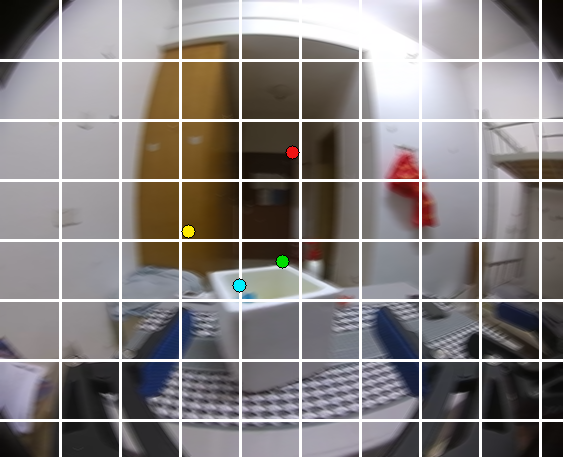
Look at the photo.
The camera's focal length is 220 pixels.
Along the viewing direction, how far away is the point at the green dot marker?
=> 4.07 m
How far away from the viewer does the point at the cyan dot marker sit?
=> 0.42 m
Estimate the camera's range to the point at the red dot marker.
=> 3.93 m
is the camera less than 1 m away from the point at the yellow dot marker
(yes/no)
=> No
